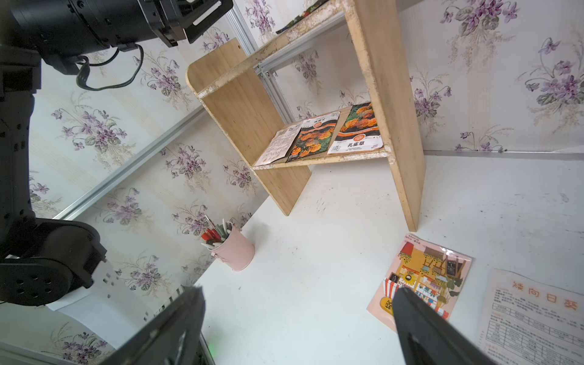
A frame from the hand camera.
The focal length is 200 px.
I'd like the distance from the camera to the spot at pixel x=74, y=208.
51.9cm
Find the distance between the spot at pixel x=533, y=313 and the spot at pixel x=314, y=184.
55.5cm
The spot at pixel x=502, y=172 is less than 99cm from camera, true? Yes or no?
yes
